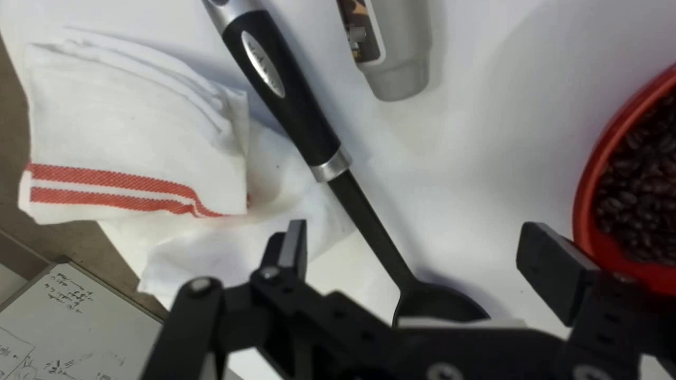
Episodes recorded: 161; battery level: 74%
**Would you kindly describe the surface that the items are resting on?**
The items are resting on a plain white surface.

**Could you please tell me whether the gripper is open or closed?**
The gripper is open, with its two black fingers spread well apart.

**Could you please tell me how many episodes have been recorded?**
161 episodes have been recorded.

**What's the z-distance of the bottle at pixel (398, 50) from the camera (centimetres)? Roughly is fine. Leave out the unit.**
18

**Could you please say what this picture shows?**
A black gripper is above a white surface holding a black-handled utensil, a white cloth with red stripes, part of a grey container, and a red bowl of dark beans, with a whiteboard with writing in the lower left corner.

